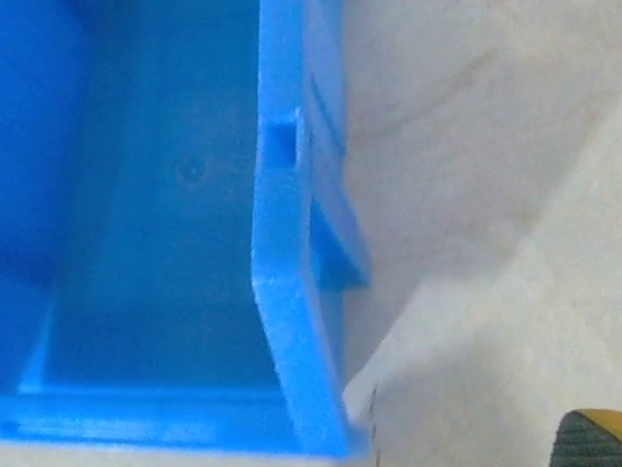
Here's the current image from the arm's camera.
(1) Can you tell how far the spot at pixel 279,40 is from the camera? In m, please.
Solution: 0.153 metres.
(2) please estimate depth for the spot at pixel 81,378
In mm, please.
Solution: 257 millimetres.
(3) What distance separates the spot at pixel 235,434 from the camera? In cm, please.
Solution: 18.4 centimetres.
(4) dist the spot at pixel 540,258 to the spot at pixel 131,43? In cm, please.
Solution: 20.7 centimetres.
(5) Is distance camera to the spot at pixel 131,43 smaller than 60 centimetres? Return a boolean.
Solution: True
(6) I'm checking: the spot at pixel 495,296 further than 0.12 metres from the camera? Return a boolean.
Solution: True
